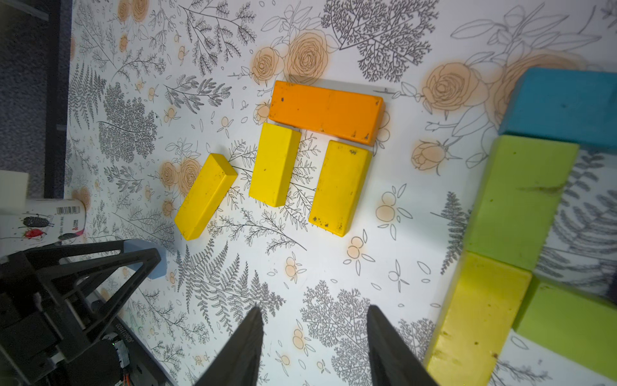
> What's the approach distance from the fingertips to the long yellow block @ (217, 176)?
12.6 cm from the fingertips.
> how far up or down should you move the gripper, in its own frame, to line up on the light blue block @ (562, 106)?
Move 7.7 cm up.
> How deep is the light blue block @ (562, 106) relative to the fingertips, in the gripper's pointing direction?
About 4.5 cm along the axis.
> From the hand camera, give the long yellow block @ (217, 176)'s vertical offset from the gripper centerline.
It's 1.1 cm up.
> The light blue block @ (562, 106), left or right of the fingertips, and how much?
Around 11.6 cm right.
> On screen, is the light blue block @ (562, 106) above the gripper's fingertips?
Yes.
